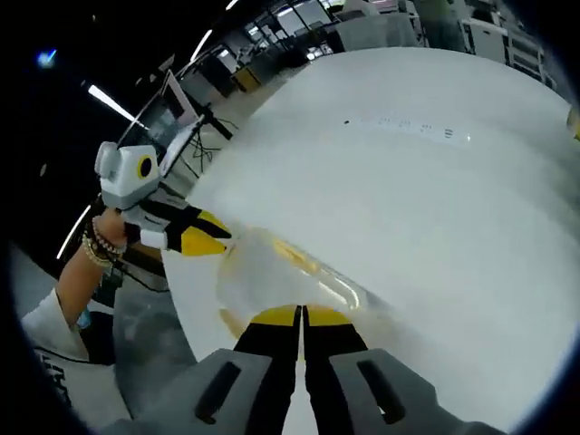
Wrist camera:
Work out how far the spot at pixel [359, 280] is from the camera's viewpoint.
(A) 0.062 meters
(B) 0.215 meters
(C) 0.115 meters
B
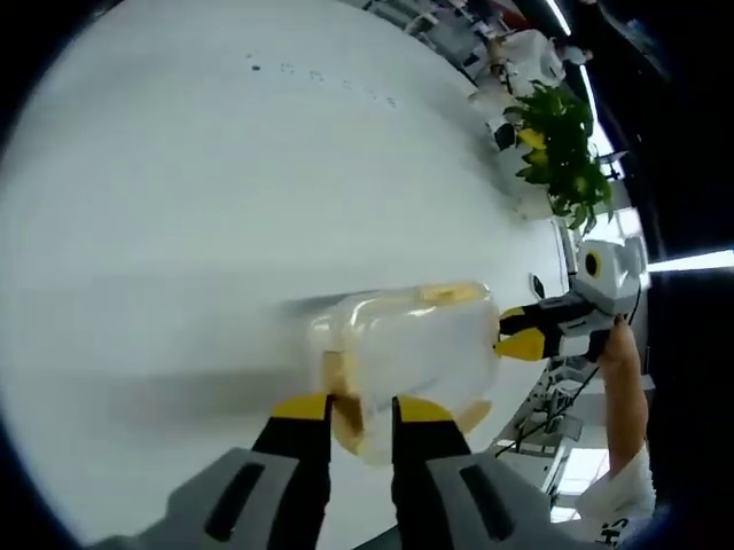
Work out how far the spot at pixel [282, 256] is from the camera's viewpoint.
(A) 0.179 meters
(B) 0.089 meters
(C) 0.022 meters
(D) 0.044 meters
A
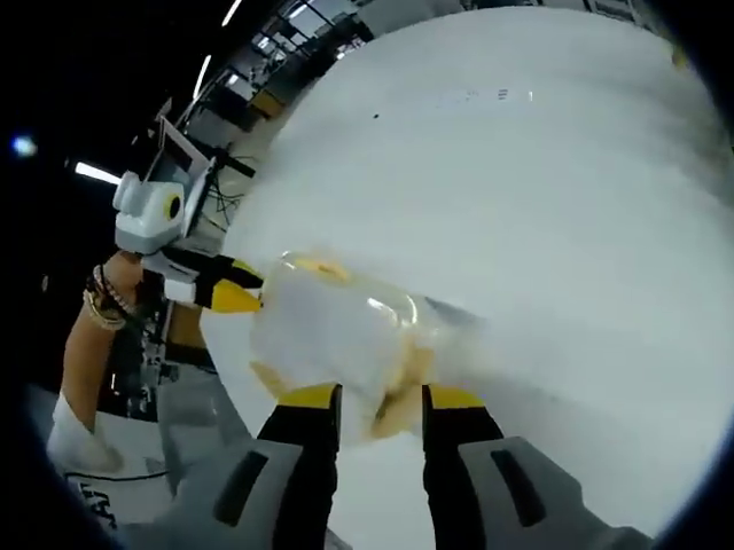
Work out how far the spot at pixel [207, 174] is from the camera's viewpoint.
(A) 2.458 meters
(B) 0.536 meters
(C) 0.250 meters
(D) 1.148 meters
B
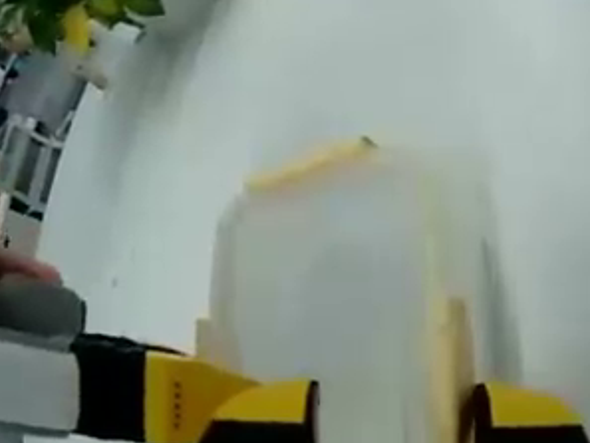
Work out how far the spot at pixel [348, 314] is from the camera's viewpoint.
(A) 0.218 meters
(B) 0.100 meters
A
